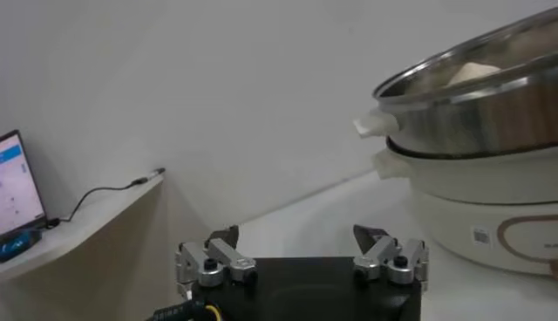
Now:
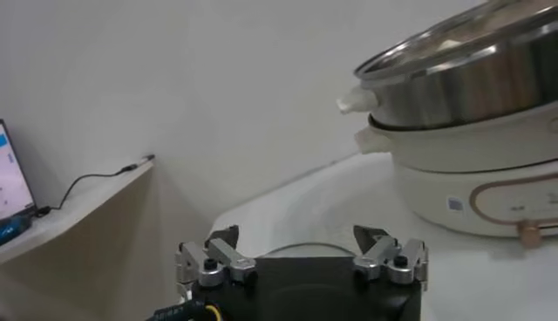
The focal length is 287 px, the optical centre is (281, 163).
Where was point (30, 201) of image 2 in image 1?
[40, 211]
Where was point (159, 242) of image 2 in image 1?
[167, 256]
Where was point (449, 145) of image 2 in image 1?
[475, 175]
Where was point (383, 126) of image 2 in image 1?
[403, 150]
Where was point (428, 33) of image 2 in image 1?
[450, 53]
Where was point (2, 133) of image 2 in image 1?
[17, 143]
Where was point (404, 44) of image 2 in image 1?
[425, 64]
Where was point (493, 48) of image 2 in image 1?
[525, 80]
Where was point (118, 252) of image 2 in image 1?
[125, 265]
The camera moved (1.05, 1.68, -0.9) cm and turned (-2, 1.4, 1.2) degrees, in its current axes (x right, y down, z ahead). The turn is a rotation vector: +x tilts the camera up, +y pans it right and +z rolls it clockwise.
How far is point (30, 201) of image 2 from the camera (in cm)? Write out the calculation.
In image 1: (40, 211)
Lens distortion: small
With the camera's turn undone = (40, 211) rotated by (2, -1.4, -1.2) degrees = (30, 207)
Shift in y = 207 − 201 = 6 px, too small to triangulate
Depth by eye ≈ 70.7 cm
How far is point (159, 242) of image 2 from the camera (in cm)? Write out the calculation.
In image 1: (167, 256)
Lens distortion: small
With the camera's turn undone = (167, 256) rotated by (2, -1.4, -1.2) degrees = (162, 248)
Shift in y = 248 − 242 = 6 px, too small to triangulate
Depth by eye ≈ 81.7 cm
